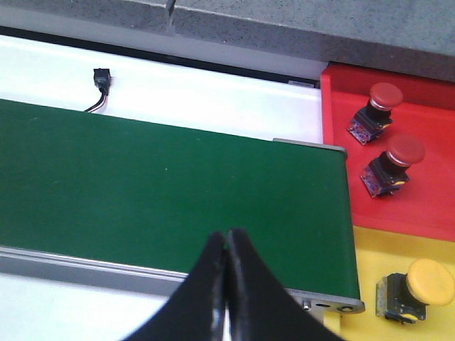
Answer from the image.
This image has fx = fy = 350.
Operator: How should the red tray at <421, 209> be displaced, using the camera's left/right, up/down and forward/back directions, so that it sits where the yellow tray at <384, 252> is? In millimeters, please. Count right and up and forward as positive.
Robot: (-58, -40, -37)
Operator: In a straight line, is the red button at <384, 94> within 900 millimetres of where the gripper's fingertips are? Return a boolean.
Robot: true
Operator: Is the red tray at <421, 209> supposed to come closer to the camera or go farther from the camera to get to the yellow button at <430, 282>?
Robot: closer
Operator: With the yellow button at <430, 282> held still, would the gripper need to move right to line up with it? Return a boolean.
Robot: true
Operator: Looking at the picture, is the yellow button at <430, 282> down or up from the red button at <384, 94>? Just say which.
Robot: down
